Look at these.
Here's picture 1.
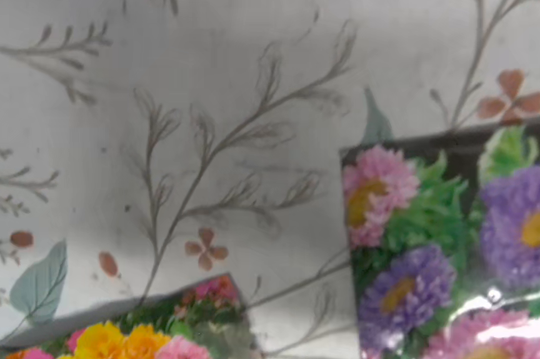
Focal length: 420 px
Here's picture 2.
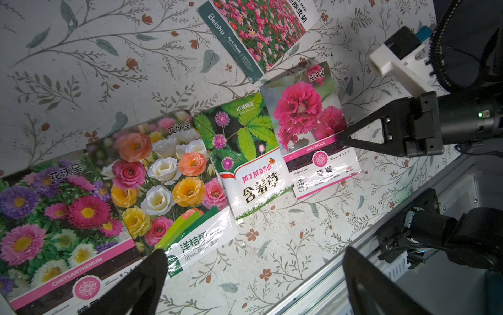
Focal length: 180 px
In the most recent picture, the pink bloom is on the left.
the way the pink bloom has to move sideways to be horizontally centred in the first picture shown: left.
